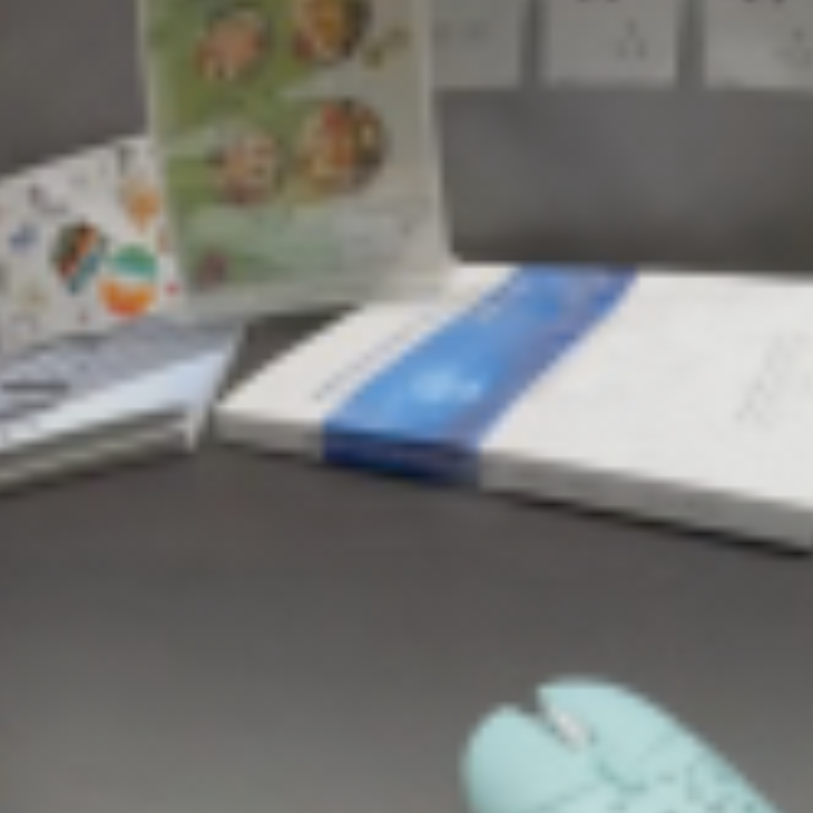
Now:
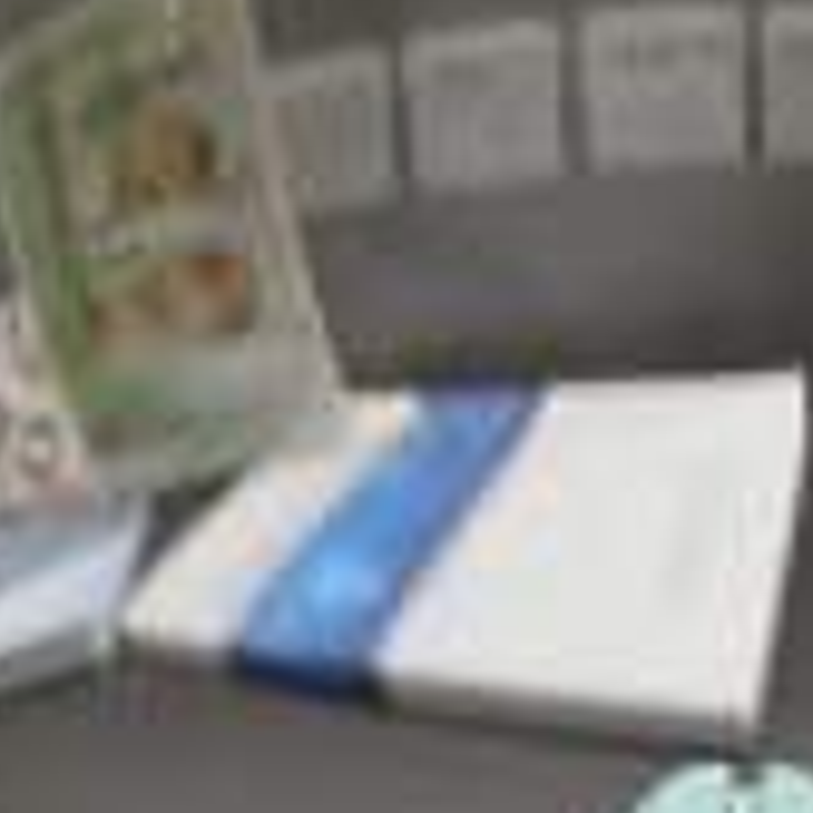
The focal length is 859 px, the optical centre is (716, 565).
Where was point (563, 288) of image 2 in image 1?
[659, 189]
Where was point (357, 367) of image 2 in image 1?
[462, 236]
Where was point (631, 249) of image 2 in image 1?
[726, 162]
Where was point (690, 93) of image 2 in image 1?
[798, 30]
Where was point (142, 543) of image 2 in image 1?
[235, 357]
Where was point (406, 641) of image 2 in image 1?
[505, 432]
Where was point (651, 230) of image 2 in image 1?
[746, 146]
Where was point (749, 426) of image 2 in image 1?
out of view
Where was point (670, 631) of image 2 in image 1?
[749, 446]
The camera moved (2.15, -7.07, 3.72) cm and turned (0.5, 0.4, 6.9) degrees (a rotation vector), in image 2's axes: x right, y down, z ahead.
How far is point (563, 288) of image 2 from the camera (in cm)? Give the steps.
Same point in image 1: (659, 189)
Lens distortion: too large to triangulate
Estimated depth ≈ 49.4 cm
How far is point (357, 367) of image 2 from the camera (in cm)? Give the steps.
Same point in image 1: (462, 236)
Lens distortion: too large to triangulate
Estimated depth ≈ 51.0 cm
